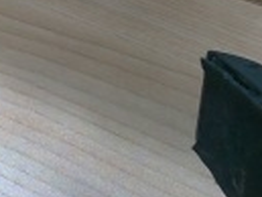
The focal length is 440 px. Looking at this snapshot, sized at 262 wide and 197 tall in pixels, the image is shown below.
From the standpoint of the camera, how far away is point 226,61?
0.096 meters

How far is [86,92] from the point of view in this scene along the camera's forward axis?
0.540 ft

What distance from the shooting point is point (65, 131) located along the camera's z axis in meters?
0.154

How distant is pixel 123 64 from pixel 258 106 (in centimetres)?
9.6

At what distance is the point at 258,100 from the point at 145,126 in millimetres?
79

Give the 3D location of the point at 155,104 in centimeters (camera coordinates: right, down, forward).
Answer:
(0.8, 0.2, 16.6)

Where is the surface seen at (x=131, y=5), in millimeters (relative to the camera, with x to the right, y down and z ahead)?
(0, -41, 193)

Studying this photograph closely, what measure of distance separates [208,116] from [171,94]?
68 millimetres

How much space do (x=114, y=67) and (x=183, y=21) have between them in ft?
0.131

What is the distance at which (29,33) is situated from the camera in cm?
17.7

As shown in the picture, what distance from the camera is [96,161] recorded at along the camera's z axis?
0.150 m

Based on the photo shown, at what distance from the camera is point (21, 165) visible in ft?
0.474

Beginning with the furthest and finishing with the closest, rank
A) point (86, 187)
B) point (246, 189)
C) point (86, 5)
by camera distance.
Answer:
1. point (86, 5)
2. point (86, 187)
3. point (246, 189)

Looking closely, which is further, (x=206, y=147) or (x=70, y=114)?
(x=70, y=114)

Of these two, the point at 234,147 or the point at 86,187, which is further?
the point at 86,187

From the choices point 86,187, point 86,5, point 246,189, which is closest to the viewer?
point 246,189

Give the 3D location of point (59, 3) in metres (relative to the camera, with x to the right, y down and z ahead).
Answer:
(-0.031, -0.042, 0.189)

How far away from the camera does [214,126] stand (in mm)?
100

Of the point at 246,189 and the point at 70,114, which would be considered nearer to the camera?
the point at 246,189

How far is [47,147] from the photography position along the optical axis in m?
0.150

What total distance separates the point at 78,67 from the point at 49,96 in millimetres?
17

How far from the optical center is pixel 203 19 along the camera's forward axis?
0.194 m

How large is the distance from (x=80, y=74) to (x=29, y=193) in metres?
0.051
